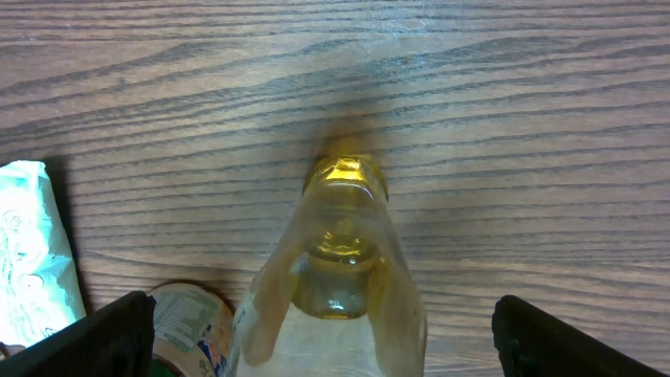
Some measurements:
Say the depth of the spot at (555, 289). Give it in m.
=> 0.197
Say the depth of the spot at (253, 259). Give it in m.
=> 0.204
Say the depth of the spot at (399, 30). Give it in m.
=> 0.167
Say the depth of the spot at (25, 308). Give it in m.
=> 0.194
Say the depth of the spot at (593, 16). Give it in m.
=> 0.160
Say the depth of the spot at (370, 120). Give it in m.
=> 0.179
